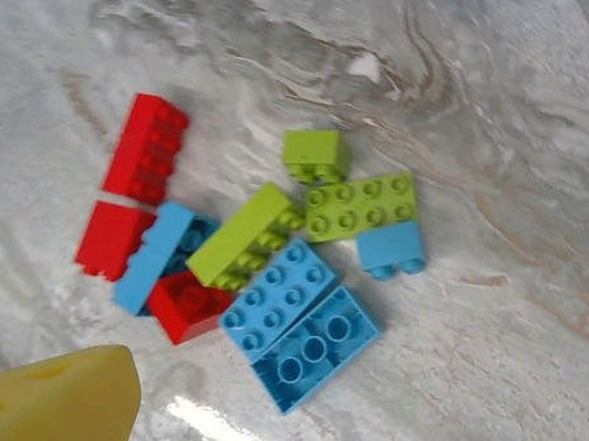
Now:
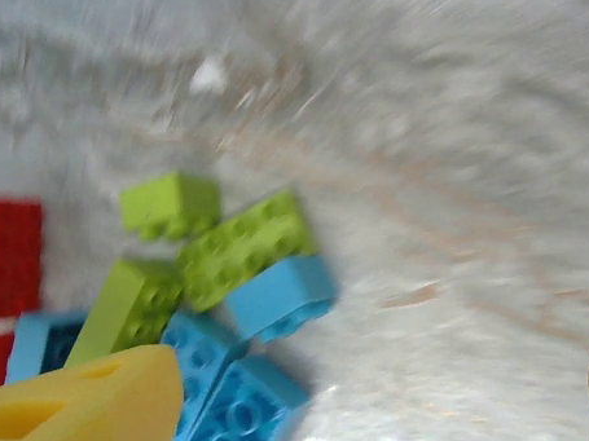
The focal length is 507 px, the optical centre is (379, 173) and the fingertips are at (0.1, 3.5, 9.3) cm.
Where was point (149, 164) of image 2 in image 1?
[294, 117]
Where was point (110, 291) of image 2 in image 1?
[257, 204]
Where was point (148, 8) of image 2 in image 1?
out of view
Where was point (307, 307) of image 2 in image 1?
[415, 261]
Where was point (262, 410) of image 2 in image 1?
[351, 328]
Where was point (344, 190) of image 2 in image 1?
[452, 187]
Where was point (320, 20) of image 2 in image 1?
[470, 55]
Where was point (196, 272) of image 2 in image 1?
[320, 211]
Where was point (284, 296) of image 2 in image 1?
[404, 247]
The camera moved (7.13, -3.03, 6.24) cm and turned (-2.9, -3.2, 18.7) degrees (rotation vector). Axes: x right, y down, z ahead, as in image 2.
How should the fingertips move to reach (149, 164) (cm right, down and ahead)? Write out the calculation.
Same point in image 1: (294, 117)
Lens distortion: small
With the camera's turn undone = (294, 117) rotated by (2.9, 3.2, -18.7) degrees = (304, 118)
Shift in x = 304 - 149 = 155 px
Pixels from centre = 304 - 379 = -75 px
Depth = (focal length * move right - pixels from centre * move ahead) / shift = (507 * 7.13 - (-75) * 6.24) / 155 = (3614.91 - (-468)) / 155 = 4082.91 / 155 = 26.3 cm
Right of the camera = (x - centre x) * depth / focal length = (149 - 379) * 26.3 / 507 = -11.9 cm
Down from the camera = (y - centre y) * depth / focal length = (164 - 173) * 26.3 / 507 = -0.5 cm
From the fingertips = (right, down, depth) - fingertips = (-11.9, -0.5, 26.3) - (0.1, 3.5, 9.3) = (-12.0, -4.0, 17.0) cm
Would the fingertips close on that exact spot? no
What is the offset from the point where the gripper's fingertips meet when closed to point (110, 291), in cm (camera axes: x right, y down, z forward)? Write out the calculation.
Same point in image 1: (257, 204)
Lens distortion: small
With the camera's turn undone = (257, 204) rotated by (2.9, 3.2, -18.7) degrees = (298, 211)
Shift in x = 298 - 110 = 188 px
Pixels from centre = 298 - 379 = -81 px
Depth = (focal length * move right - pixels from centre * move ahead) / shift = (507 * 7.13 - (-81) * 6.24) / 188 = (3614.91 - (-505.44)) / 188 = 4120.35 / 188 = 21.9 cm
Right of the camera = (x - centre x) * depth / focal length = (110 - 379) * 21.9 / 507 = -11.6 cm
Down from the camera = (y - centre y) * depth / focal length = (291 - 173) * 21.9 / 507 = 5.1 cm
From the fingertips = (right, down, depth) - fingertips = (-11.6, 5.1, 21.9) - (0.1, 3.5, 9.3) = (-11.7, 1.6, 12.6) cm
Would the fingertips close on that exact spot? no
